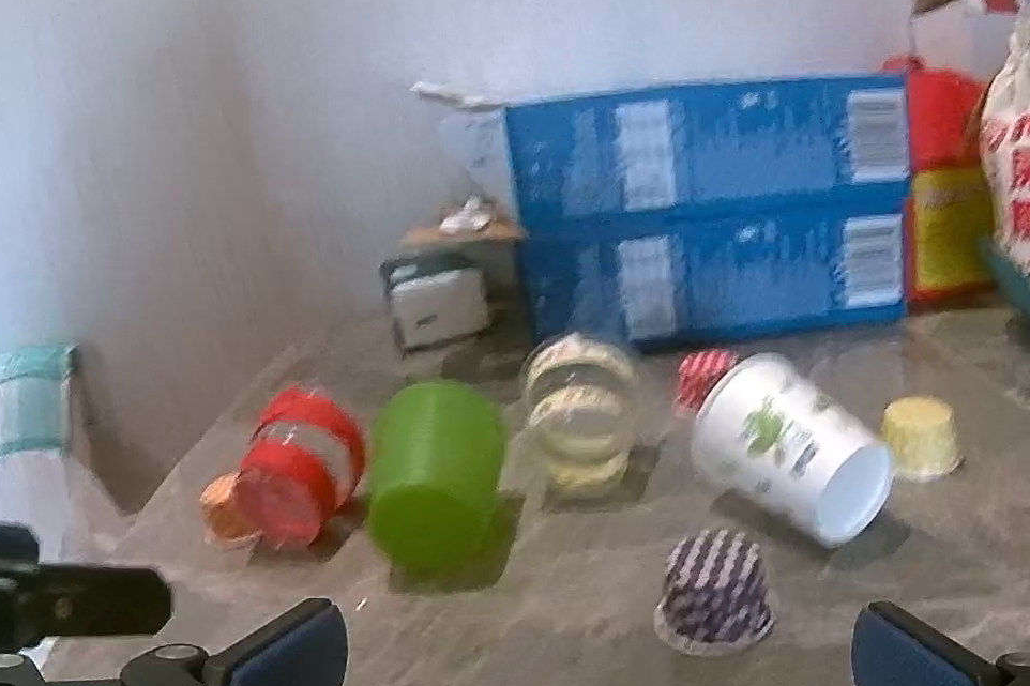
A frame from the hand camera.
What's the camera's distance to the white printed paper cup @ (789, 444) (centimeters)?

33.6 cm.

What's the camera's distance to the green cup @ (433, 474) (centimeters)?

34.8 cm.

Is the breadth of the white printed paper cup @ (789, 444) smaller than 9.3 cm? True or false?

true

Longest side of the white printed paper cup @ (789, 444) — how long (centimeters)?

It comes to about 9.4 cm.

